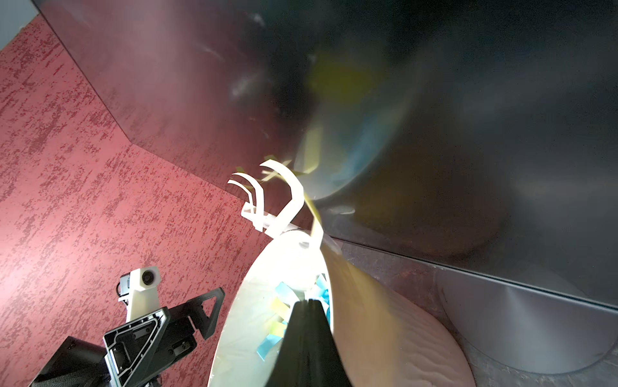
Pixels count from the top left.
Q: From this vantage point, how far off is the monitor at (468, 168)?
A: Close to 3.4 inches.
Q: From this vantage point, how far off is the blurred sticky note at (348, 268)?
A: Close to 9.8 inches.
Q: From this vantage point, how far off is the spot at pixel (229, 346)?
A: Close to 13.6 inches.
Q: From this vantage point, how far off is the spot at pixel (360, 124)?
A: Close to 3.5 inches.
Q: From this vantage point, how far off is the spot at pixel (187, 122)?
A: Close to 6.5 inches.
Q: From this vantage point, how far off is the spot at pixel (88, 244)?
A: Close to 22.6 inches.
